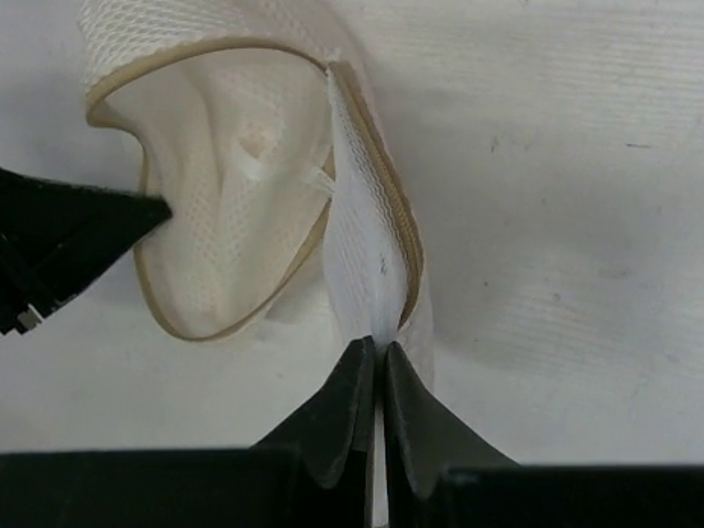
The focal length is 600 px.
Q1. How far off is the point at (527, 323) from whoever took this picture, in inches? Leave out the unit.
A1. 11.4

Q2. Do you think the point at (550, 507) or the point at (123, 279) is closer to the camera?
A2. point at (550, 507)

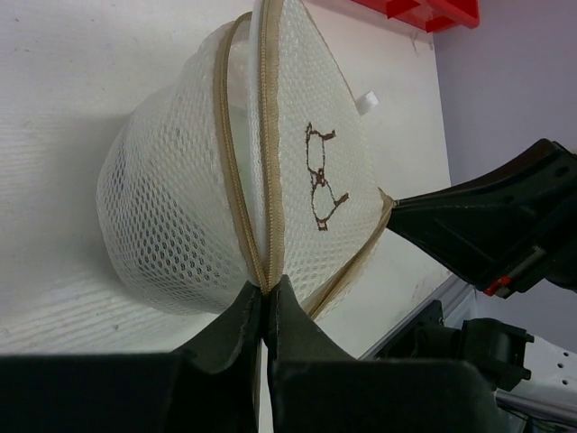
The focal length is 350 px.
Q3. How far off is the point at (491, 164) from whoever took this picture, in inches? Leave out the unit.
A3. 27.4

Q4. Do you think the point at (537, 292) or the point at (202, 93) is closer to the camera?
A4. point at (202, 93)

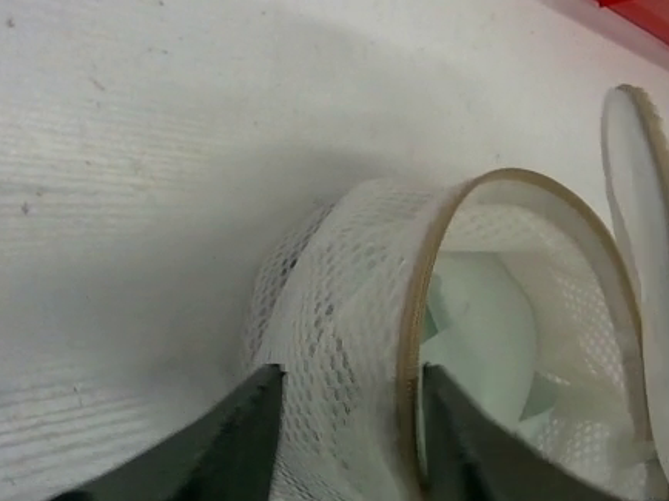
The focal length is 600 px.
Q5. How far off is the point at (96, 356) from whoever took this picture, in inches? Leave out the unit.
A5. 8.5

Q6. Do you think the point at (313, 490) or the point at (393, 170) is closer to the camera?
A6. point at (313, 490)

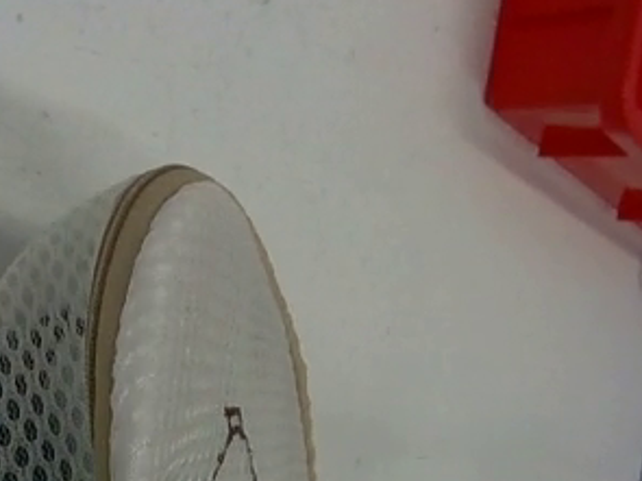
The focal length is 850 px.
Q7. How far off is the point at (279, 27) from whoever took this picture, in inches? Leave out the unit.
A7. 13.5

Q8. Do you think the point at (360, 447) or the point at (551, 166) is closer to the camera?
A8. point at (360, 447)

